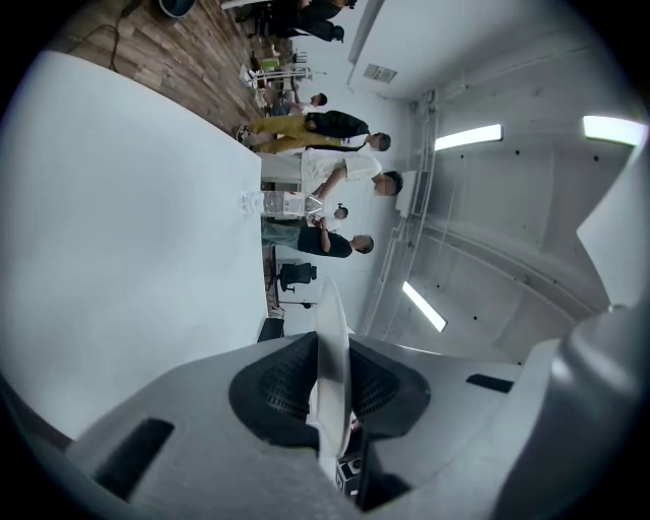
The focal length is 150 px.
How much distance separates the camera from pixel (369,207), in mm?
It's roughly 3270 mm from the lens.
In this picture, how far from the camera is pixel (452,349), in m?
I'd say 2.119 m.
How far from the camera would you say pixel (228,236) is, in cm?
28.9 cm, roughly.
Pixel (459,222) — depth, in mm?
2080 mm.
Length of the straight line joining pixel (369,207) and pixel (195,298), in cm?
It's about 351.3 cm.
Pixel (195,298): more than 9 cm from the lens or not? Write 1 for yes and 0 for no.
1
